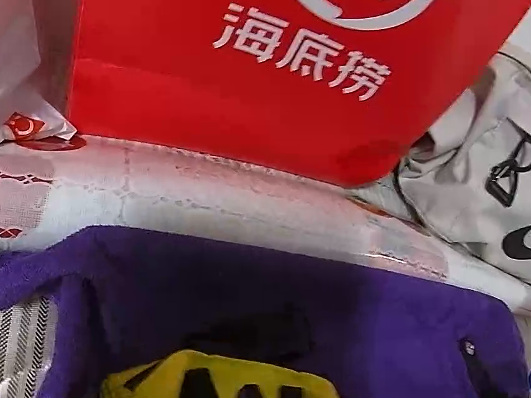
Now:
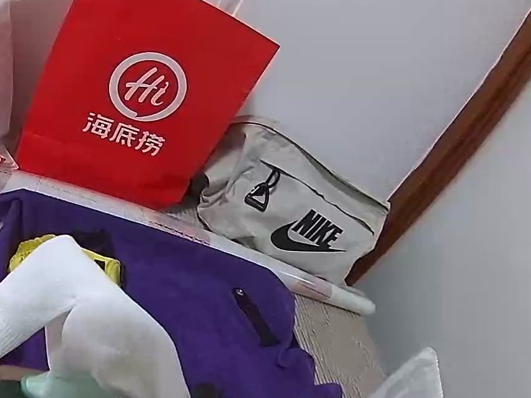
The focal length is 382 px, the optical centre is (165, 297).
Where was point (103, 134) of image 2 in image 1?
[262, 52]
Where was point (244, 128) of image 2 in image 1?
[493, 61]
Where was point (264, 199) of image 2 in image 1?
[510, 186]
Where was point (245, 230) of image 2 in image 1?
[477, 233]
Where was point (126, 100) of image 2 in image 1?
out of view
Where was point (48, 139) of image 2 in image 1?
[133, 68]
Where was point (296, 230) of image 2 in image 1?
out of view
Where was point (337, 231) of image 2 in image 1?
out of view
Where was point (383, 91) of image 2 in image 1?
out of view
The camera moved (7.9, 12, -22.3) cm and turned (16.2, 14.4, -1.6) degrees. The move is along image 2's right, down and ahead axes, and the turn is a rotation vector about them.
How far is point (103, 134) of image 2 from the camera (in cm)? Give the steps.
Match in image 1: (262, 52)
Lens distortion: too large to triangulate
Depth ≈ 41.2 cm
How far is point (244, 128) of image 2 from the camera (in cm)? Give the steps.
Match in image 1: (493, 61)
Lens distortion: too large to triangulate
Depth ≈ 47.1 cm
